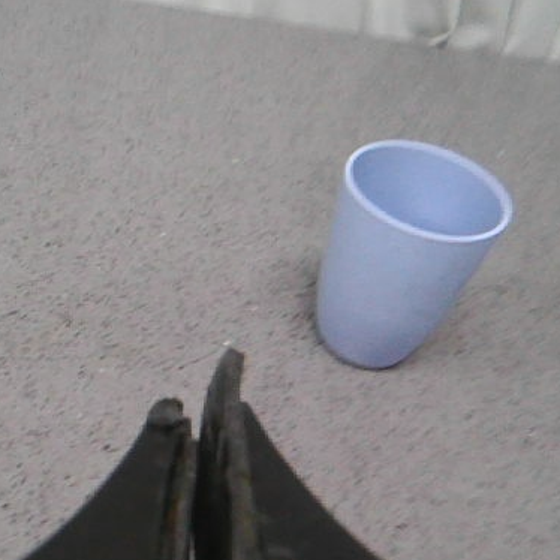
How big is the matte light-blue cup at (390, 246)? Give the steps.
Actual span ~ 11.8 cm
Edges: (325, 342), (455, 153)
Apparent span = sqrt((455 - 325)**2 + (342 - 153)**2) = 229 px
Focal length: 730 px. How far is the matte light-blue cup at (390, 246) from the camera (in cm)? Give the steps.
Depth = focal length * actual span / apparent span = 730 * 11.8 / 229 = 37.6 cm
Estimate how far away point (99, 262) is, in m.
0.429
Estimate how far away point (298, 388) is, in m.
0.384
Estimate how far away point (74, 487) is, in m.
0.322
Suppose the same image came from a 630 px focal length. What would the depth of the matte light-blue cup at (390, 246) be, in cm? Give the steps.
Depth = focal length * actual span / apparent span = 630 * 11.8 / 229 = 32.5 cm
